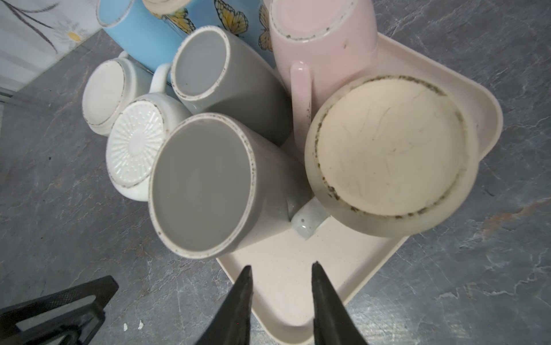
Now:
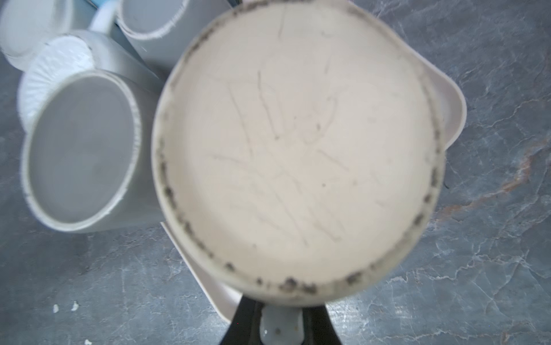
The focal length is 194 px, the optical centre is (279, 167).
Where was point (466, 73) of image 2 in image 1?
[497, 74]
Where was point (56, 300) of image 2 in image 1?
[125, 320]
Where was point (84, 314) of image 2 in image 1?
[148, 332]
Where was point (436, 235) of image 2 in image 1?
[485, 246]
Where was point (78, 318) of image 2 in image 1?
[144, 335]
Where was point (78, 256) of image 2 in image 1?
[140, 279]
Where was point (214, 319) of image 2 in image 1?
[262, 337]
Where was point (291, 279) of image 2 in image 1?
moved
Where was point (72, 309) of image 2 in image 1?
[138, 327]
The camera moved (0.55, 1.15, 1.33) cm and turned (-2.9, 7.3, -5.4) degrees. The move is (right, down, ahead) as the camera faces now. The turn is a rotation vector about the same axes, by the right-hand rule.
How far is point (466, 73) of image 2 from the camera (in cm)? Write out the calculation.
Match in image 1: (497, 74)
Lens distortion: small, but non-square pixels can throw off triangulation
Depth: about 16.5 cm
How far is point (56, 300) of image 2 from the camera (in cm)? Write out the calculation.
Match in image 1: (125, 320)
Lens distortion: small, but non-square pixels can throw off triangulation
Depth: about 23.2 cm
